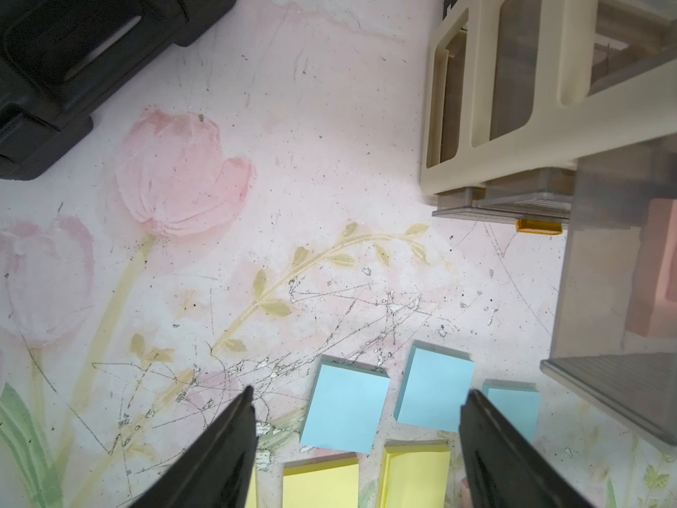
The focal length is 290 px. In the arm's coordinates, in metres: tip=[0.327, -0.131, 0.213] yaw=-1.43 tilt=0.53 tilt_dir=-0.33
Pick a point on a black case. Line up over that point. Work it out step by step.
Black case: pixel (27, 104)
Where the gripper would land: (310, 301)
Gap right in the image ≈ -0.181 m
Gap up in the image ≈ 0.138 m
Image right, in the arm's axes = (cos(yaw), sin(yaw)) = (cos(-1.43), sin(-1.43)) = (0.140, -0.990)
Image up, in the arm's axes = (-sin(yaw), cos(yaw)) = (0.990, 0.140)
Move = gap right × image right + gap up × image up = -0.181 × (0.140, -0.990) + 0.138 × (0.990, 0.140) = (0.111, 0.199) m
Target = tip + move = (0.327, -0.131) + (0.111, 0.199) = (0.438, 0.068) m
Distance to move = √(0.111² + 0.199²) = 0.228 m
Lined up before the move (within 0.02 m)? 0.228 ≥ 0.02, so no
